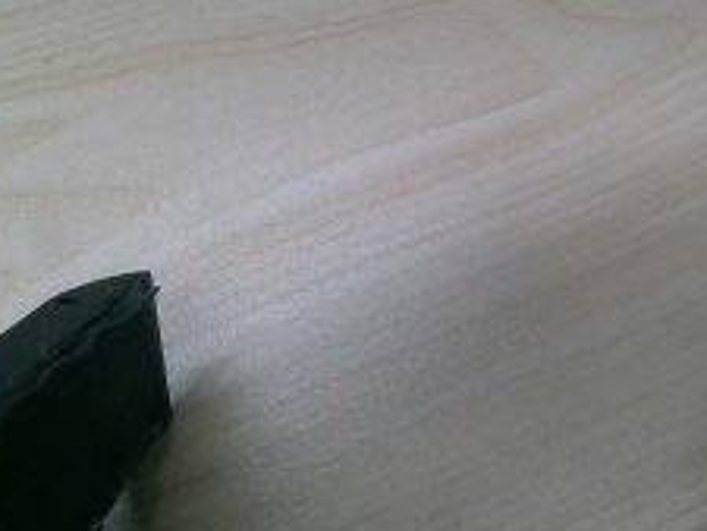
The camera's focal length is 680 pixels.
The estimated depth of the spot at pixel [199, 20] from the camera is 5 inches.
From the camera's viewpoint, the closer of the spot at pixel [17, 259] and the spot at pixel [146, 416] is the spot at pixel [146, 416].
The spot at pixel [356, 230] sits 4 inches from the camera.
